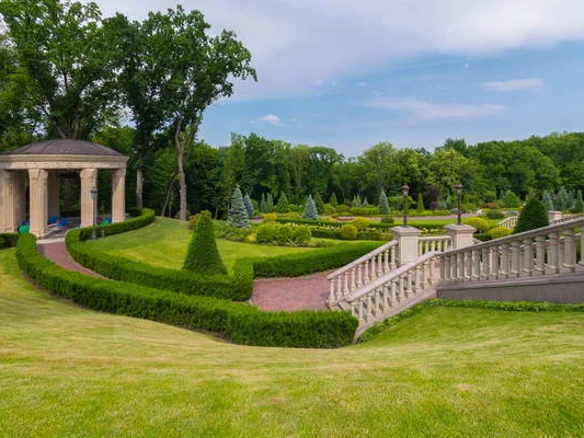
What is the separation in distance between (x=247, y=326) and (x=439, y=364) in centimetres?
517

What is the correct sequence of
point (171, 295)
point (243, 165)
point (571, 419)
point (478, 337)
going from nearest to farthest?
point (571, 419) < point (478, 337) < point (171, 295) < point (243, 165)

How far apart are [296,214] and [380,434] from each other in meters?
41.8

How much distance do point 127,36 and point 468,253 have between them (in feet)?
112

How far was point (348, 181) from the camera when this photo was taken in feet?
226

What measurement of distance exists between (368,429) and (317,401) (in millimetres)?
614

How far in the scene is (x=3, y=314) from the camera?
9.31m

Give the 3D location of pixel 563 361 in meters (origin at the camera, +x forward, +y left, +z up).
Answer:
(3.66, -2.64, -1.39)

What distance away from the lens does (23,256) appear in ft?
56.0

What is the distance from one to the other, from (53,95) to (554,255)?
37.3 meters

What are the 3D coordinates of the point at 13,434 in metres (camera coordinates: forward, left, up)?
(3.01, 2.17, -1.68)

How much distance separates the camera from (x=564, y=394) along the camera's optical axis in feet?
9.99

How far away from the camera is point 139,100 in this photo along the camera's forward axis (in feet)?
116

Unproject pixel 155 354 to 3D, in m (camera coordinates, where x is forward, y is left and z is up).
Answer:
(5.89, 2.10, -2.08)

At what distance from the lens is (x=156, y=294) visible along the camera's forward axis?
1144 cm

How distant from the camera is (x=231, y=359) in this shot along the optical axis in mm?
5405

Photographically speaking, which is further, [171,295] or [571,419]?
[171,295]

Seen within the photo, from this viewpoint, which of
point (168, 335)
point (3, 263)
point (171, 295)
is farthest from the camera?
point (3, 263)

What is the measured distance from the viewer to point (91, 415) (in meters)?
3.31

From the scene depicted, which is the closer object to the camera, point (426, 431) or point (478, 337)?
point (426, 431)

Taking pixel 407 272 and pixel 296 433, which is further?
pixel 407 272

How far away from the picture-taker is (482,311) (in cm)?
720

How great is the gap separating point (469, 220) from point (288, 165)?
4082cm
